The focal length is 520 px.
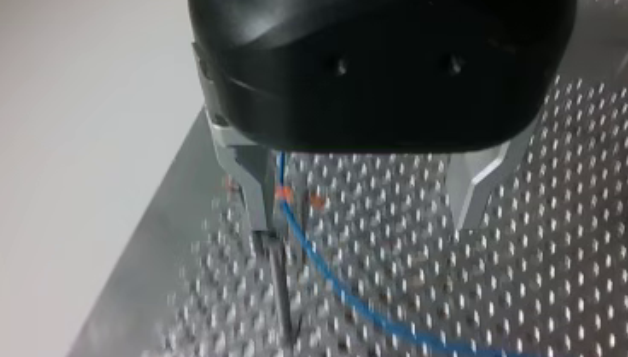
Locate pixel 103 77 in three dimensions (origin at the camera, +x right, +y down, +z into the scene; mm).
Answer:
(-195, -93, 486)

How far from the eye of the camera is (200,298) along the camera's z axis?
0.361 meters

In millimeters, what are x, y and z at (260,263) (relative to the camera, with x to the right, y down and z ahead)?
(-39, 62, 376)

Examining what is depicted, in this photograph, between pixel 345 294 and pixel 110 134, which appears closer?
pixel 345 294

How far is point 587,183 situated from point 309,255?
0.760ft

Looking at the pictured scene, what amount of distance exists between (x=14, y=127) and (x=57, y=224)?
11.5 centimetres

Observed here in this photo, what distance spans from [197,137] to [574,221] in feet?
1.015

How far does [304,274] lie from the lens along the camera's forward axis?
0.371m

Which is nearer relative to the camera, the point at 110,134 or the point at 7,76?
the point at 110,134

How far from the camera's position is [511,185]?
0.414 meters

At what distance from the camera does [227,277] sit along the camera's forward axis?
1.214ft

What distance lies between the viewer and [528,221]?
396mm

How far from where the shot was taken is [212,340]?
34.4 centimetres

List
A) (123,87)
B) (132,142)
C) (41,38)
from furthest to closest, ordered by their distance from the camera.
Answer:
1. (41,38)
2. (123,87)
3. (132,142)

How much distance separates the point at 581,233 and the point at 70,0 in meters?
0.532

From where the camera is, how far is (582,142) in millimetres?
439

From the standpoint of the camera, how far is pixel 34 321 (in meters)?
0.352
